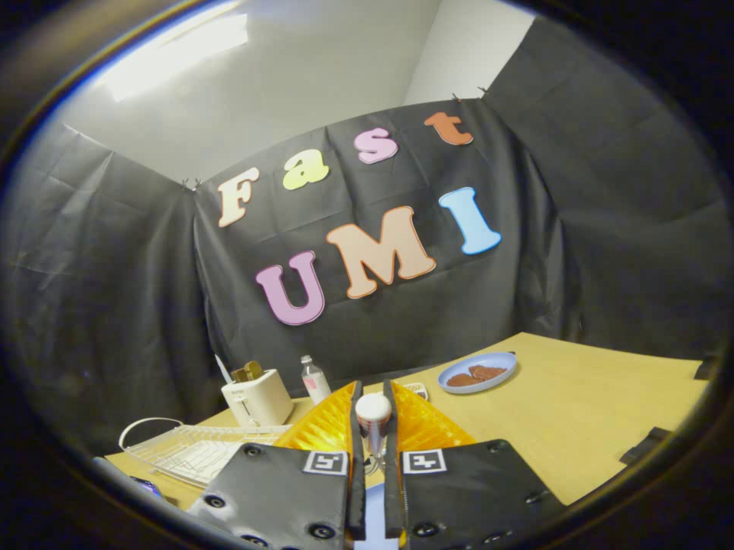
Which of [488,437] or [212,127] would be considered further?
[212,127]

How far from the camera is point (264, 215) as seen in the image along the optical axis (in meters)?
1.121

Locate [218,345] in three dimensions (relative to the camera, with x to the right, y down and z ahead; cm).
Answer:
(-71.5, 37.7, 100.1)

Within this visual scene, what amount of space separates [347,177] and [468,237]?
638 millimetres

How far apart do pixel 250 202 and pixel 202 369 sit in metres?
0.957

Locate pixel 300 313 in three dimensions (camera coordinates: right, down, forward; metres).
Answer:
(-0.286, 0.187, 1.031)

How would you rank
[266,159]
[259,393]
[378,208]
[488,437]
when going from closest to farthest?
1. [488,437]
2. [259,393]
3. [378,208]
4. [266,159]

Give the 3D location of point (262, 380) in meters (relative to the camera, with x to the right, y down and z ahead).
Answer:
(-0.284, 0.322, 0.576)

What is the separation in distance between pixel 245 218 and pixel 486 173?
3.821 ft

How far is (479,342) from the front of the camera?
851 millimetres

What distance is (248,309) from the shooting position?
1.048m

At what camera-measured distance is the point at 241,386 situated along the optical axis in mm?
523

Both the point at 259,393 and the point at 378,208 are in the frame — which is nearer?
the point at 259,393

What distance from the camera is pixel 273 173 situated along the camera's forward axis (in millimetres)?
1163

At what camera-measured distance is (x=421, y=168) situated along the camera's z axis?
102.0cm

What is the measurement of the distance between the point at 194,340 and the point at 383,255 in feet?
3.117

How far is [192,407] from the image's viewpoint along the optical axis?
0.696 meters

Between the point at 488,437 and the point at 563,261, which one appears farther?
the point at 563,261

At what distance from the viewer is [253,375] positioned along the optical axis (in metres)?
0.614

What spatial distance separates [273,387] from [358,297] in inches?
20.73

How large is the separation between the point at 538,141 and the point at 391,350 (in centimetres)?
123.9

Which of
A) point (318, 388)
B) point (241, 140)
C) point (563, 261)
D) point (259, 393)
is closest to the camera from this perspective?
point (259, 393)

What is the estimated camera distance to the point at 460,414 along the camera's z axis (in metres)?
0.395
